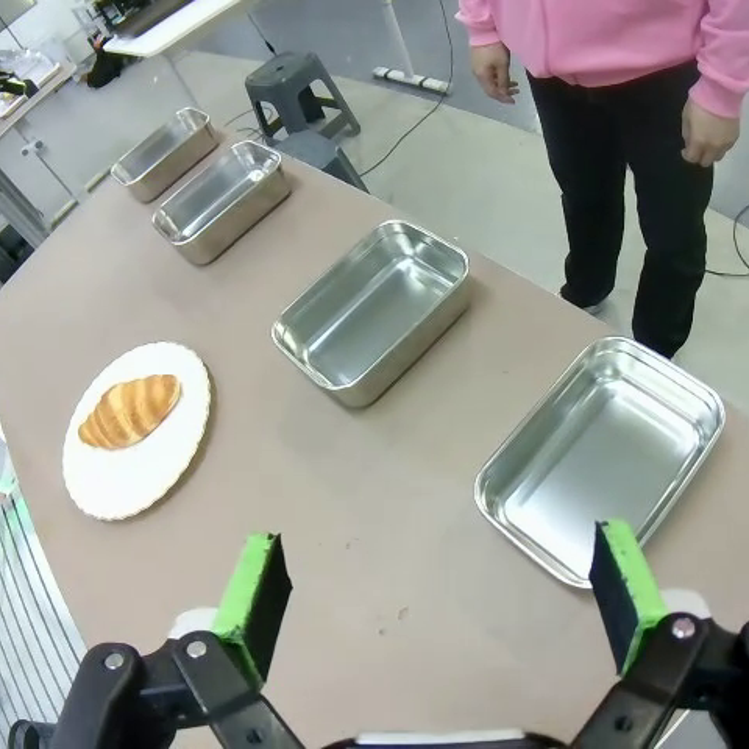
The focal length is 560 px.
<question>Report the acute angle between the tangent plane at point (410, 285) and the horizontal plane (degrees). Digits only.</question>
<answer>3</answer>
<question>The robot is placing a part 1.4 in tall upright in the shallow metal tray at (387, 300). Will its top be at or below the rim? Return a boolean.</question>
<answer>true</answer>
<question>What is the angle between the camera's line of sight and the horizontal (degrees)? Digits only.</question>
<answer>54</answer>
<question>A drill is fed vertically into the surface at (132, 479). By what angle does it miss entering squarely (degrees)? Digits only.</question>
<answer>6</answer>
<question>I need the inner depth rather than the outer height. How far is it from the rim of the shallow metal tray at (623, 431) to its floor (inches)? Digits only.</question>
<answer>2.0</answer>
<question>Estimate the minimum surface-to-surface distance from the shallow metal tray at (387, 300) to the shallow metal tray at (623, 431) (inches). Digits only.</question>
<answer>5.0</answer>
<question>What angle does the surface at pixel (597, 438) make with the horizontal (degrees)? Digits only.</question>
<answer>2</answer>
